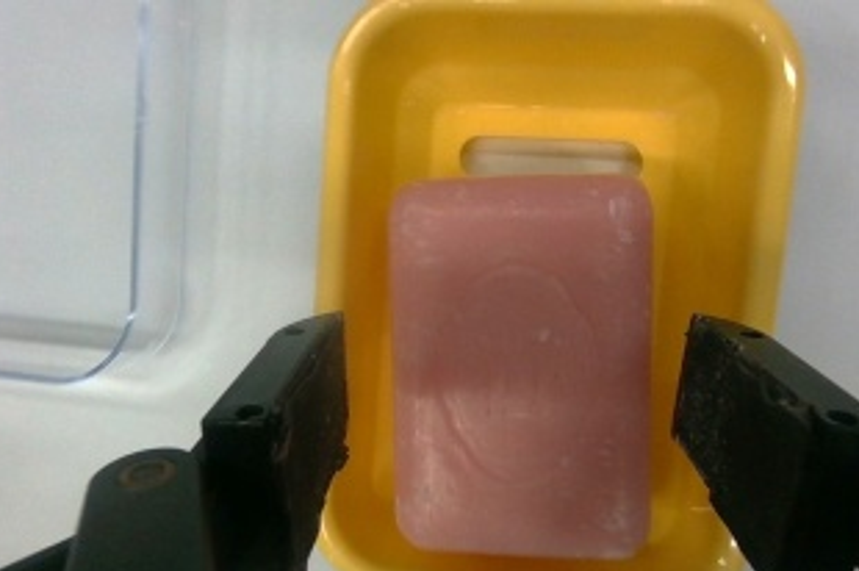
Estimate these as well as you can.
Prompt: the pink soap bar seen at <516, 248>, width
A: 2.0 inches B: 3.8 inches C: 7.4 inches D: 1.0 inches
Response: A

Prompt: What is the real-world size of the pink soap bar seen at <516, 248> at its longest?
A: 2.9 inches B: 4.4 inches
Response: A

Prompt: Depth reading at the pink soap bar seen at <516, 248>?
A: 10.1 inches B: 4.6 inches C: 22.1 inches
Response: B

